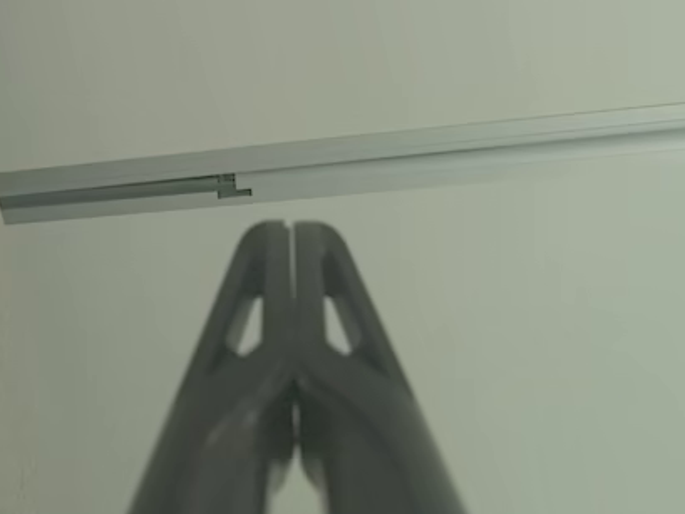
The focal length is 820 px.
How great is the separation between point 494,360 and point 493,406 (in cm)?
7.3

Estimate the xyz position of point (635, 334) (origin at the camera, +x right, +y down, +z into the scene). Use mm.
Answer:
(350, 91, 1005)

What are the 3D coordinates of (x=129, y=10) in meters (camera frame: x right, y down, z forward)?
(-0.188, -0.218, 0.705)

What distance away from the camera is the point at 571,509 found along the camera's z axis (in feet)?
3.846

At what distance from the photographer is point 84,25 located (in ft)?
2.324

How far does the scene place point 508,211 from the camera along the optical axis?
0.886 m

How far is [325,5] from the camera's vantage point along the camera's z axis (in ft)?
2.393

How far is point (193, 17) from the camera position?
0.717 meters

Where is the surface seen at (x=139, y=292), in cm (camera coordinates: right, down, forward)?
(-21.9, 3.8, 89.0)

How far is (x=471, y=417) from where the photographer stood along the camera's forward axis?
3.436ft

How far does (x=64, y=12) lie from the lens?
2.291 feet

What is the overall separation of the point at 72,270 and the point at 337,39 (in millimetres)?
373

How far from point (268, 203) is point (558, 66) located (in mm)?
318

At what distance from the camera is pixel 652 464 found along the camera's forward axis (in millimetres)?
1141

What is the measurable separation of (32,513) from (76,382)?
50.4 centimetres

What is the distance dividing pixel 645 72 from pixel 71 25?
0.551 m

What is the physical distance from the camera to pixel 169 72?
74.6cm

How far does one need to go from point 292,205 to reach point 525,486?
549mm
